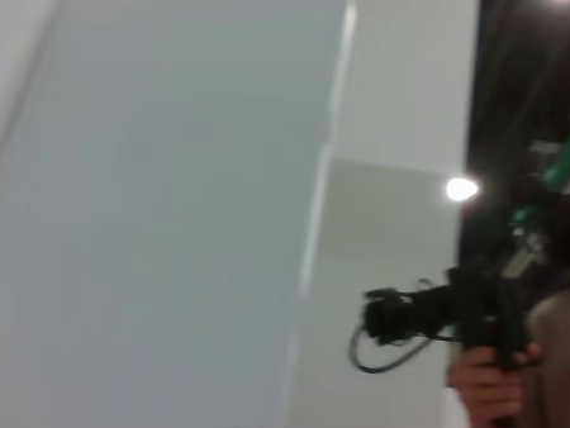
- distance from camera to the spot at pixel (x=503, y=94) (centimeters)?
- About 394.1 cm
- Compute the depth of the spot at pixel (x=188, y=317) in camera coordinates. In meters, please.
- About 0.829 m
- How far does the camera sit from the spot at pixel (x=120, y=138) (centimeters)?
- About 93.0 cm
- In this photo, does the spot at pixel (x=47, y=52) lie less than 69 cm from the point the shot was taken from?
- No
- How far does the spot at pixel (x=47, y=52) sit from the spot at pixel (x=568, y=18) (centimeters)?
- About 290.8 cm
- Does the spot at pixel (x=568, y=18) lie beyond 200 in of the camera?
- No
